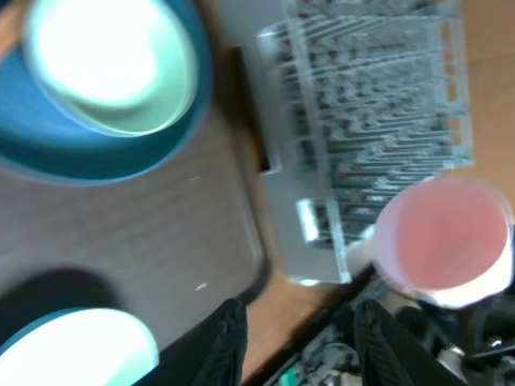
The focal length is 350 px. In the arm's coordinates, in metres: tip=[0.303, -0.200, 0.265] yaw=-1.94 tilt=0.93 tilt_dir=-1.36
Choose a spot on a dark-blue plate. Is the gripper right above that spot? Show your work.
Dark-blue plate: pixel (11, 127)
Going straight down, the gripper lands at: (41, 234)
Offset right in the image ≈ -0.021 m
Offset up in the image ≈ 0.082 m
Image right, in the arm's axes = (cos(yaw), sin(yaw)) = (cos(-1.94), sin(-1.94)) = (-0.361, -0.933)
Image up, in the arm's axes = (-sin(yaw), cos(yaw)) = (0.933, -0.361)
Move = offset right * image right + offset up * image up = -0.021 * (-0.361, -0.933) + 0.082 * (0.933, -0.361) = (0.084, -0.010) m
Target = tip + move = (0.303, -0.200) + (0.084, -0.010) = (0.387, -0.210) m
Length of the move = sqrt(0.084^2 + (-0.010)^2) = 0.085 m
Lined up (within 0.02 m)? 0.085 >= 0.02, so no
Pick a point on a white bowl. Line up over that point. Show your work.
White bowl: pixel (111, 54)
Going straight down, the gripper lands at: (41, 234)
Offset right in the image ≈ 0.043 m
Offset up in the image ≈ 0.153 m
Image right, in the arm's axes = (cos(yaw), sin(yaw)) = (cos(-1.94), sin(-1.94)) = (-0.361, -0.933)
Image up, in the arm's axes = (-sin(yaw), cos(yaw)) = (0.933, -0.361)
Move = offset right * image right + offset up * image up = 0.043 * (-0.361, -0.933) + 0.153 * (0.933, -0.361) = (0.127, -0.095) m
Target = tip + move = (0.303, -0.200) + (0.127, -0.095) = (0.430, -0.295) m
Length of the move = sqrt(0.127^2 + (-0.095)^2) = 0.159 m
Lined up already (within 0.02 m)? 0.159 >= 0.02, so no
